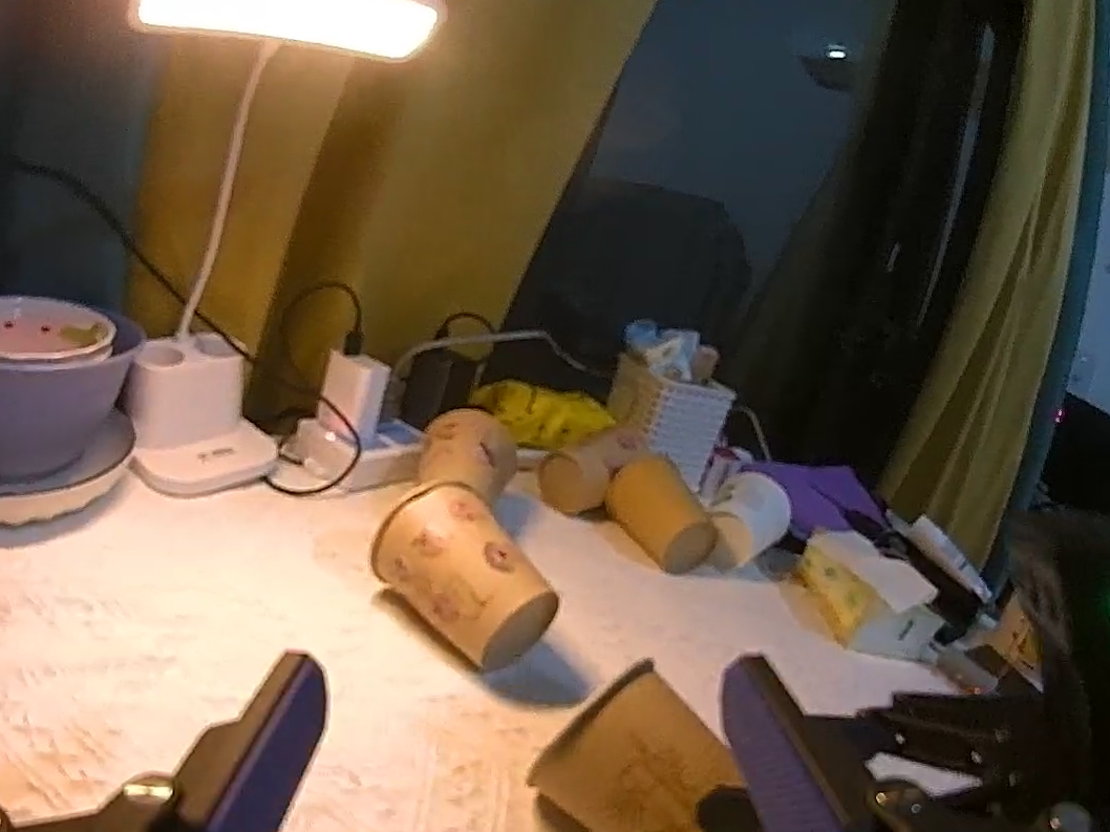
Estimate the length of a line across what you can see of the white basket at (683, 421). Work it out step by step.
Real size ≈ 12.3 cm
Edges: (608, 397), (718, 441)
Size in pixels = √((718 − 608)² + (441 − 397)²) = 118 px
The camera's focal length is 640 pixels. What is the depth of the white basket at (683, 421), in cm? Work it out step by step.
Depth = focal length × real size ÷ size in pixels = 640 × 12.3 ÷ 118 = 66.7 cm
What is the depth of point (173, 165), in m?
0.33
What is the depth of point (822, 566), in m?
0.50
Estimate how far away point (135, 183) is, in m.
0.33
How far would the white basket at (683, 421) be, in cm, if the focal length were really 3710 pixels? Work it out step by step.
Depth = focal length × real size ÷ size in pixels = 3710 × 12.3 ÷ 118 = 386.7 cm
